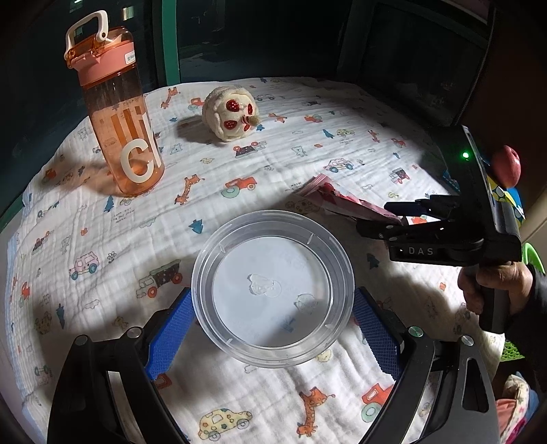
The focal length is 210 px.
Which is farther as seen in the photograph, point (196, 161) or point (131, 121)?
point (196, 161)

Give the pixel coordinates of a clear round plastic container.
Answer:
(271, 289)

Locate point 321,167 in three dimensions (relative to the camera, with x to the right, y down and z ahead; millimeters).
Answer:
(71, -94, 290)

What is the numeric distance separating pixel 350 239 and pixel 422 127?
577mm

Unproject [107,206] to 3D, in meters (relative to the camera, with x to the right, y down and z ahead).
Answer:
(-0.225, -0.035, 0.220)

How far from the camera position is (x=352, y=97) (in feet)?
1.686

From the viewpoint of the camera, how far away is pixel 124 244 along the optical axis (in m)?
0.194

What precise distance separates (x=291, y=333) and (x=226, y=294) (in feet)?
0.151

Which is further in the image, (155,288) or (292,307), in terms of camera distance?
(155,288)

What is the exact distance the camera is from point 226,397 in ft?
0.419

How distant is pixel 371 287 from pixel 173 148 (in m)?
0.339

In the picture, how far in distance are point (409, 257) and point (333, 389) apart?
0.129 m

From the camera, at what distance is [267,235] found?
140 millimetres

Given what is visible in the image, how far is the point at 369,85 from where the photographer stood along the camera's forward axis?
58.1cm

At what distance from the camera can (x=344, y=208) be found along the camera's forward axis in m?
0.206

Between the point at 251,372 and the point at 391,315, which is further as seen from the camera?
the point at 251,372

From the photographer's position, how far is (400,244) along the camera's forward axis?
149mm

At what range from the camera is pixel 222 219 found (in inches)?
8.80
